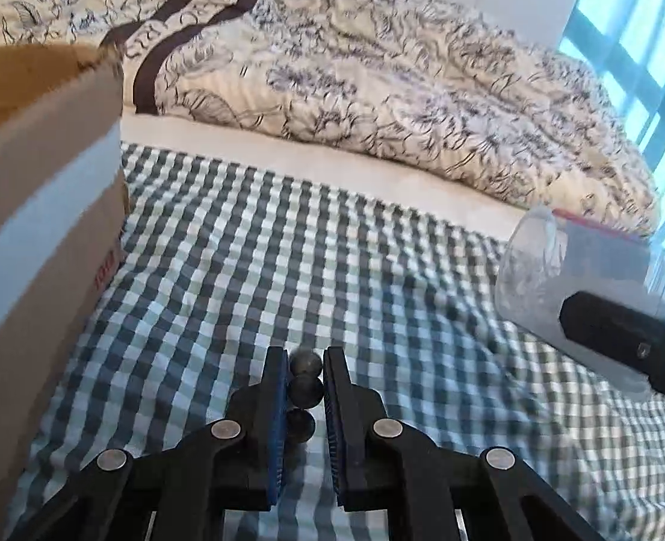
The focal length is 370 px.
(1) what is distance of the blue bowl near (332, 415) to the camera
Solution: I can't find the blue bowl in this picture.
(2) Give the pixel coordinates of the checked cloth.
Solution: (292, 237)
(3) Determine whether the spot at (177, 259) is located at a distance greater than 19 centimeters from the camera. (yes/no)
Solution: Yes
(4) Give the depth of the spot at (355, 44) relative to the camera.
Solution: 59.8 centimeters, roughly.
